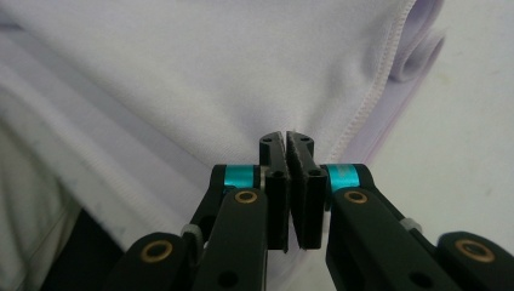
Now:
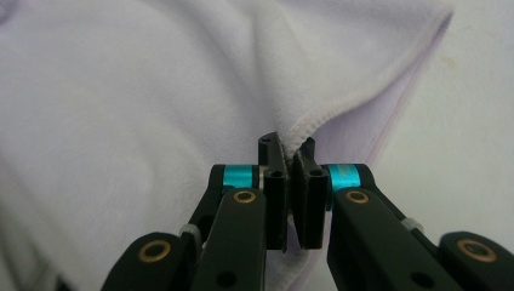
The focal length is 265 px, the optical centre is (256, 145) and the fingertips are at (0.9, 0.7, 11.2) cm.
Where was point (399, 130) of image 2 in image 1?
[401, 127]
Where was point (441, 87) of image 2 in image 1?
[437, 97]
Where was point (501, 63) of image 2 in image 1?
[484, 84]
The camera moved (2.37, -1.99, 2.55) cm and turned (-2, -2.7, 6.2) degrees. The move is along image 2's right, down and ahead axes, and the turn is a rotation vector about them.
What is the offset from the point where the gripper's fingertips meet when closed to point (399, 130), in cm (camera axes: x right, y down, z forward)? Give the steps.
Match in image 1: (401, 127)
Lens distortion: small
With the camera's turn undone = (401, 127) rotated by (2, 2.7, -6.2) degrees = (415, 100)
Shift in y = 100 − 130 = -30 px
Pixels from centre = 100 − 145 = -45 px
Depth = (focal length × move down − pixels from centre × move ahead) ÷ shift = (265 × (-1.99) − (-45) × 2.55) ÷ (-30) = (-527.35 − (-114.75)) ÷ (-30) = -412.6 ÷ (-30) = 13.8 cm
Right of the camera = (x − centre x) × depth ÷ focal length = (399 − 256) × 13.8 ÷ 265 = 7.4 cm
Down from the camera = (y − centre y) × depth ÷ focal length = (130 − 145) × 13.8 ÷ 265 = -0.8 cm
Offset = (right, down, depth) − fingertips = (7.4, -0.8, 13.8) − (0.9, 0.7, 11.2) = (6.5, -1.5, 2.6) cm
Between the fingers? no
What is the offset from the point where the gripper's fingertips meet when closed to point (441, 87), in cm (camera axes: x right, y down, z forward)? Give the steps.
Match in image 1: (437, 97)
Lens distortion: small
With the camera's turn undone = (437, 97) rotated by (2, 2.7, -6.2) degrees = (450, 65)
Shift in y = 65 − 87 = -22 px
Pixels from centre = 65 − 145 = -80 px
Depth = (focal length × move down − pixels from centre × move ahead) ÷ shift = (265 × (-1.99) − (-80) × 2.55) ÷ (-22) = (-527.35 − (-204)) ÷ (-22) = -323.35 ÷ (-22) = 14.7 cm
Right of the camera = (x − centre x) × depth ÷ focal length = (441 − 256) × 14.7 ÷ 265 = 10.3 cm
Down from the camera = (y − centre y) × depth ÷ focal length = (87 − 145) × 14.7 ÷ 265 = -3.2 cm
Offset = (right, down, depth) − fingertips = (10.3, -3.2, 14.7) − (0.9, 0.7, 11.2) = (9.4, -3.9, 3.5) cm
Between the fingers? no
